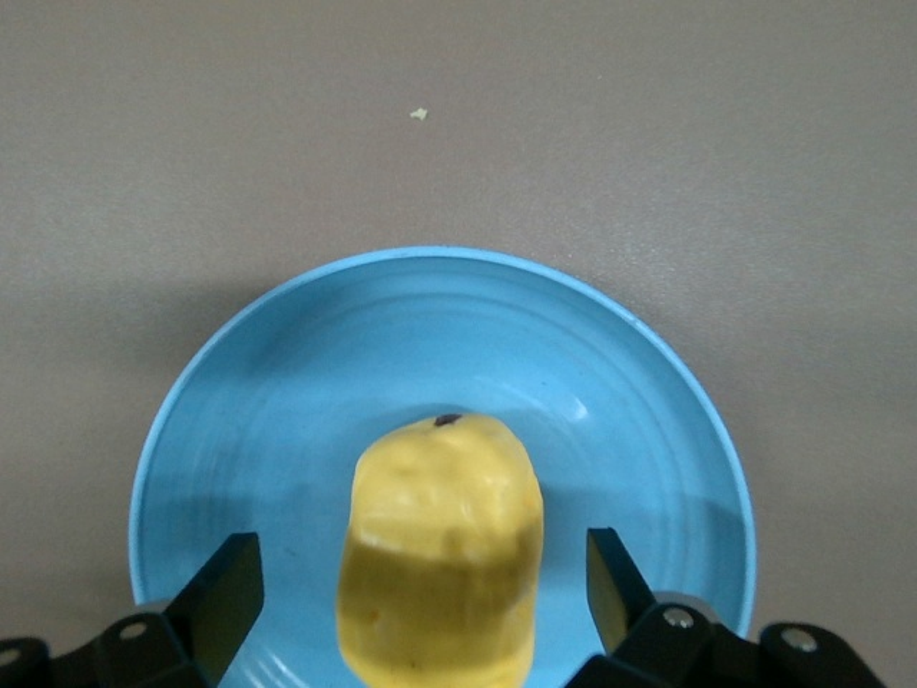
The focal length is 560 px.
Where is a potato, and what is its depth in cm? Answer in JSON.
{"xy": [444, 566], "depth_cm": 14.1}
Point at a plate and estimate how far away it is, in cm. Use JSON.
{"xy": [429, 331], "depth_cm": 18.1}
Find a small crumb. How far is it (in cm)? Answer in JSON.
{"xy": [417, 115], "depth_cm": 18.4}
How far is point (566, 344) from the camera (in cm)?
17.7
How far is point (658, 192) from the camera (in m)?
0.18
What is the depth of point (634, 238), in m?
0.18
